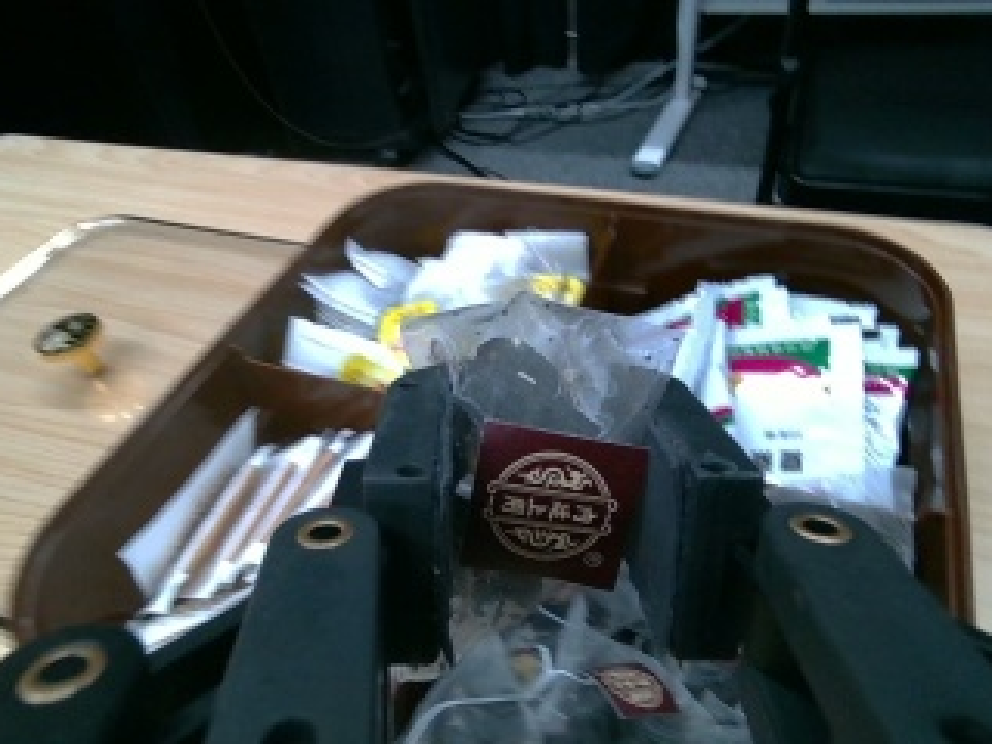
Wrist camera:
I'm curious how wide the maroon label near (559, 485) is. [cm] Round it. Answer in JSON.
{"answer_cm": 2}
